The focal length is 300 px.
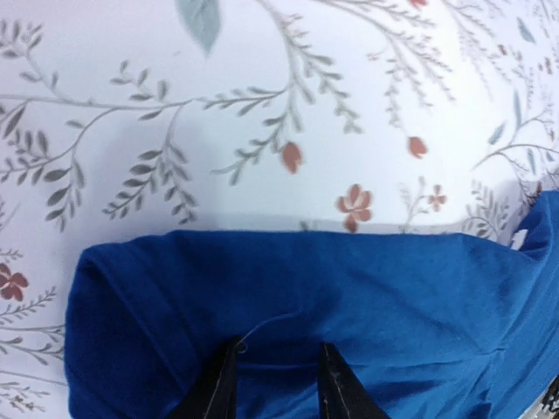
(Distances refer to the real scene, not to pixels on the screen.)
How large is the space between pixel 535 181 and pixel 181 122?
0.226 m

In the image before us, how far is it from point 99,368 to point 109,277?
0.036 metres

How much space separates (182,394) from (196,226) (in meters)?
0.062

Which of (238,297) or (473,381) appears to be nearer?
(238,297)

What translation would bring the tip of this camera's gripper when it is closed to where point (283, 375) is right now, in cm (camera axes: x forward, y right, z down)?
(0.8, 0.2, 1.3)

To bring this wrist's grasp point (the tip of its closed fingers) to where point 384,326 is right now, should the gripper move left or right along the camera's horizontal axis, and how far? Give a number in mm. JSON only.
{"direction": "right", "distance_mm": 44}

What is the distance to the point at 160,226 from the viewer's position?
3.40 inches

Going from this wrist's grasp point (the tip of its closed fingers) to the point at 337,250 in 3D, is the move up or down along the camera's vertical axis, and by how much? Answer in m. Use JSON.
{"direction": "up", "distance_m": 0.036}

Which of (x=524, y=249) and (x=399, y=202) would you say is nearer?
(x=399, y=202)

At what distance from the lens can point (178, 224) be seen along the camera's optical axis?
0.289ft

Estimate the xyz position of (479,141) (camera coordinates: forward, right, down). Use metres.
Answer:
(0.128, 0.106, -0.033)

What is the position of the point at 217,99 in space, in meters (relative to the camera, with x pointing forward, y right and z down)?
(0.087, -0.018, -0.033)

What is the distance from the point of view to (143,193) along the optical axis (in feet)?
0.274

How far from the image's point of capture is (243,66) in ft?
0.287

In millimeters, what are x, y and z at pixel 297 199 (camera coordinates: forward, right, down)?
(99, 7, -2)

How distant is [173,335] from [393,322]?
86 mm

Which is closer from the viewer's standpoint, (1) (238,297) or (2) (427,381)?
(1) (238,297)

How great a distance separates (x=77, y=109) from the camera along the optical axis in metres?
0.073

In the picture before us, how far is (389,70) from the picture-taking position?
10.5cm

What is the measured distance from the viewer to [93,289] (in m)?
0.078

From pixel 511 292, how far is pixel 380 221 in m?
0.099

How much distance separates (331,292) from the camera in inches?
4.05

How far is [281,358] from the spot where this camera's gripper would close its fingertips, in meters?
0.010

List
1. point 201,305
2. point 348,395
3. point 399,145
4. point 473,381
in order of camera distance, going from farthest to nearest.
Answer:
point 473,381 → point 399,145 → point 201,305 → point 348,395

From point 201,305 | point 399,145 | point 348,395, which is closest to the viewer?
point 348,395

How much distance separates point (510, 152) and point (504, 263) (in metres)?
0.068

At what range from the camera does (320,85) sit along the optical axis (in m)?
0.096
